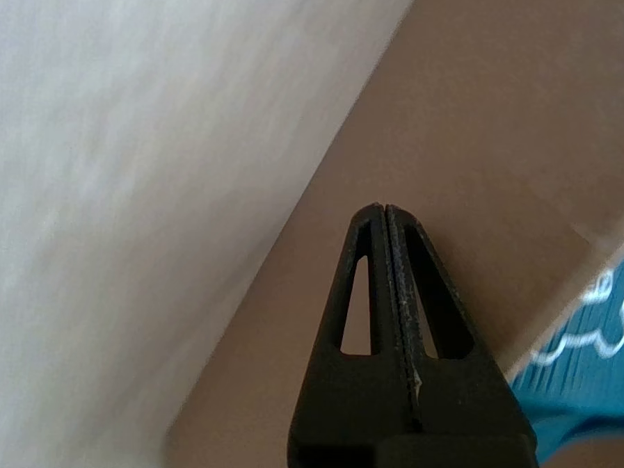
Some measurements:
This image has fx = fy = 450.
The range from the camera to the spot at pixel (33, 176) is 18 cm.
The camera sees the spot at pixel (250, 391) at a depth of 22 cm.
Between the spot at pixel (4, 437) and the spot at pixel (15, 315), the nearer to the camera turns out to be the spot at pixel (15, 315).
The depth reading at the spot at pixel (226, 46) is 17 cm.
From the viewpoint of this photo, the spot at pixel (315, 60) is 18 cm away.
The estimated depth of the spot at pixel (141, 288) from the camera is 22 cm.
